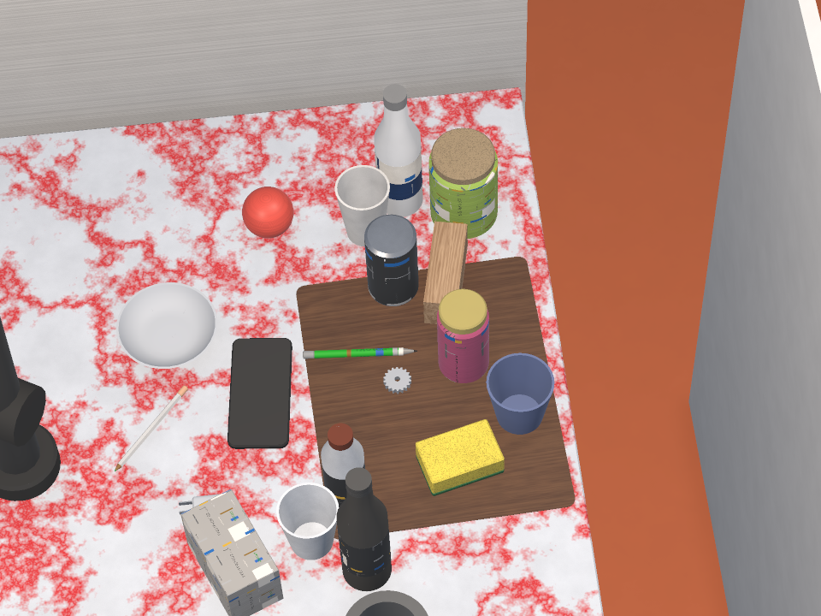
Checking: how far is the cup at x=309, y=519 from my camera right now, in centimetres?
297 cm
Pixel x=770, y=484 closer than 200 cm to the lens?
no
I'm trying to figure out if pixel x=615, y=406 or the sponge at x=459, y=457 is closer to the camera. Which?
the sponge at x=459, y=457
When you look at this picture and think about how far things are from the camera, which would you say is nearer, the pencil at x=151, y=427 or pixel x=545, y=181?
the pencil at x=151, y=427
So which is further, pixel x=671, y=88 or the bottle at x=399, y=153?
pixel x=671, y=88
